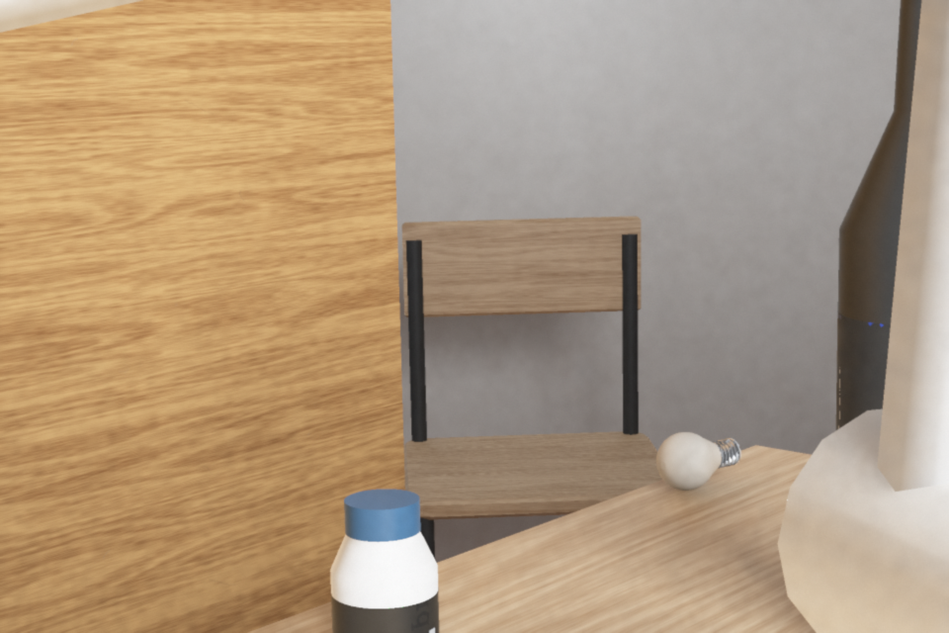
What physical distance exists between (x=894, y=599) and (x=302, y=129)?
0.836 meters

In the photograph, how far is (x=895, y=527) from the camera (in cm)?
45.6

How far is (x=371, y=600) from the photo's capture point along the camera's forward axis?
0.637 metres

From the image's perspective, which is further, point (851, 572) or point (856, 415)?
point (856, 415)

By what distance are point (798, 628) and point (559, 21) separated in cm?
275.9

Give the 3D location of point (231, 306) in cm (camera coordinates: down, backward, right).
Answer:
(-0.7, -118.5, -17.5)

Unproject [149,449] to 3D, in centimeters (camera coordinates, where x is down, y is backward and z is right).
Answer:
(9.2, -114.2, -22.5)

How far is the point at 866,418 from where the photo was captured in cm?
50.6

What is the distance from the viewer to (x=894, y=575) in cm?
45.2

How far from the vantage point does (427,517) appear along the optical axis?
255.5cm

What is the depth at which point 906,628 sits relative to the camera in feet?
1.467

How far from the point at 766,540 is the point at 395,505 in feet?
1.037

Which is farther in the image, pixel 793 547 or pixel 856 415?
pixel 856 415

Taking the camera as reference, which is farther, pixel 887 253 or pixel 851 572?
pixel 887 253

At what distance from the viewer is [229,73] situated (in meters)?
1.164

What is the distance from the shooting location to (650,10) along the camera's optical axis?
3.419 m

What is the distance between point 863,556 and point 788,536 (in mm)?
39
